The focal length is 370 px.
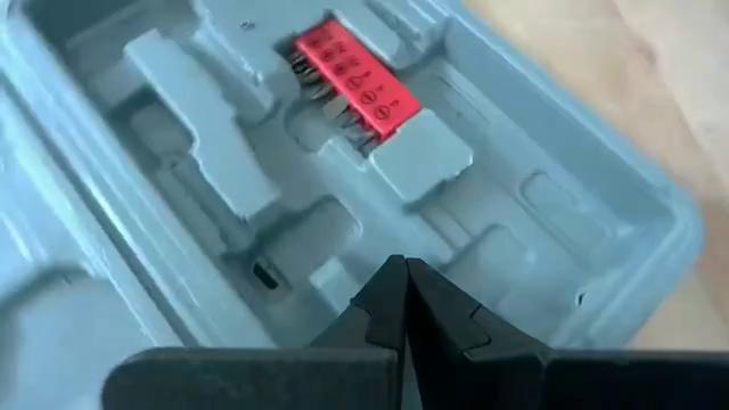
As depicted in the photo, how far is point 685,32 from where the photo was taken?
161 millimetres

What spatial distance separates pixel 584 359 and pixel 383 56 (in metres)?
0.122

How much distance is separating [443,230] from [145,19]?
139 millimetres

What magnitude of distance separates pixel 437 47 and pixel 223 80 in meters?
0.081

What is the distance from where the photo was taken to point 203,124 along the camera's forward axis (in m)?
0.118

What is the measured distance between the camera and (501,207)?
0.415ft

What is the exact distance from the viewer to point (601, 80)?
15.1 cm

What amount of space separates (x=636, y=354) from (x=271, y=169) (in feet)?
0.356

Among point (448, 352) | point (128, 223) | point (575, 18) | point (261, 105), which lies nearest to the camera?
point (448, 352)

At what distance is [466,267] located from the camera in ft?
0.391

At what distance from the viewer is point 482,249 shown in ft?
0.398

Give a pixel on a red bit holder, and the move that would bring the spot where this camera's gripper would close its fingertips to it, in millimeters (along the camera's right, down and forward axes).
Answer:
(355, 84), offset (-14, -62, 20)

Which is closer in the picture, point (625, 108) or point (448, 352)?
point (448, 352)

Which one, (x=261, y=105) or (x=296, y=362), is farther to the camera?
(x=261, y=105)

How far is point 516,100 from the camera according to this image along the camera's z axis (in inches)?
5.26

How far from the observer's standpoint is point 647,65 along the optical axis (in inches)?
6.08

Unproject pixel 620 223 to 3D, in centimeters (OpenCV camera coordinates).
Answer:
(8.7, 0.5, 12.6)

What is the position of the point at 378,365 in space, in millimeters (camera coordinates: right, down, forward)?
(1, 15, 35)
